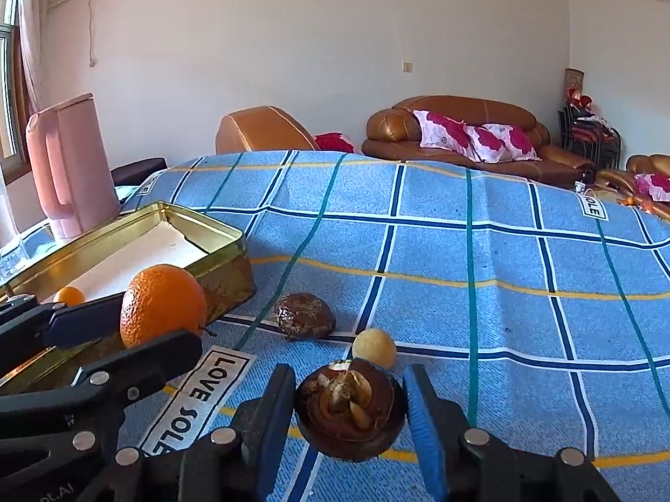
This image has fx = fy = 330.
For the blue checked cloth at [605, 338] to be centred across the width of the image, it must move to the left.
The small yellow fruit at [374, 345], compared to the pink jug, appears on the right side in the image.
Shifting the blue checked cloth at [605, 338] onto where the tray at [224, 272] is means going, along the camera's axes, 11 in to the left, 2 in up and 2 in forward.
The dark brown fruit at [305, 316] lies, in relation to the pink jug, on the right side of it in the image.
